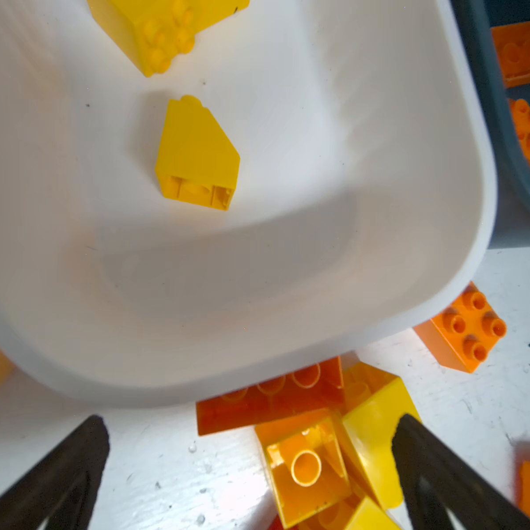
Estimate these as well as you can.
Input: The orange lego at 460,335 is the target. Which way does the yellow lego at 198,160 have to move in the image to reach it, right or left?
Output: Right.
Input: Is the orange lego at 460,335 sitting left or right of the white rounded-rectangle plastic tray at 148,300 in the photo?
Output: Right.
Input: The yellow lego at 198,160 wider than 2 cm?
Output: Yes.
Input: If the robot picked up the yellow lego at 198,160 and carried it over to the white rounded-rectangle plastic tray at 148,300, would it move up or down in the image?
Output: Down.
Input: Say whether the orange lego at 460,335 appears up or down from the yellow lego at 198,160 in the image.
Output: Down.
